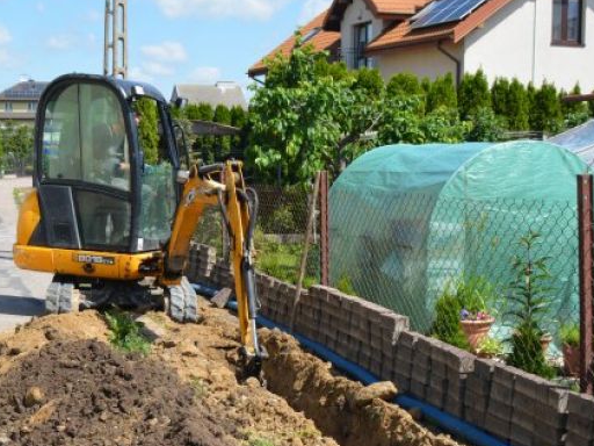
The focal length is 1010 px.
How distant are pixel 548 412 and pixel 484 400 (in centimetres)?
65

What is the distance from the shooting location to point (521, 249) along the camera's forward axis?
951 centimetres

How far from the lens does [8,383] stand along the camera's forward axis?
7742 mm

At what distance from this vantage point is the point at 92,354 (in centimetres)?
808

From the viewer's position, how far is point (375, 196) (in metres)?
10.8

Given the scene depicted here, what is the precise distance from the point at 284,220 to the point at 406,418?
7958 millimetres

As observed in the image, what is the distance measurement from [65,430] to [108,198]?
498 centimetres

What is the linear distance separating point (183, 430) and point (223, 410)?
1.65 metres

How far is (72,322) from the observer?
9.90 metres

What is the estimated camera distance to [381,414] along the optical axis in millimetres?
6709

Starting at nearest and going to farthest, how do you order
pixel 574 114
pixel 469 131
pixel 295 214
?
1. pixel 295 214
2. pixel 469 131
3. pixel 574 114

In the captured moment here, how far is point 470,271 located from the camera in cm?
947

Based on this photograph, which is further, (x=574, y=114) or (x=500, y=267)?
(x=574, y=114)

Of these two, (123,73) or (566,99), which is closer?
(566,99)

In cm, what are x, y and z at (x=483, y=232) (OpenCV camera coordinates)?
(171, 9, 954)

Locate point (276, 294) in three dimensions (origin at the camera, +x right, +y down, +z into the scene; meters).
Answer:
(-0.21, 0.73, 10.35)

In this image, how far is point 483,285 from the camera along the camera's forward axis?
29.5 ft

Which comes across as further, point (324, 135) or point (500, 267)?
point (324, 135)

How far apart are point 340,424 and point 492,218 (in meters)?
3.20

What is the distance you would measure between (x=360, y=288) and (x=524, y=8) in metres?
23.1

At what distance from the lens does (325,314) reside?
29.3 feet

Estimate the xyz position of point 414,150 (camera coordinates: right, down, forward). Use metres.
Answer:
(1.27, -0.79, 11.16)

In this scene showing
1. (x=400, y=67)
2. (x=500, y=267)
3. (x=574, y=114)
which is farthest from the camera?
(x=400, y=67)
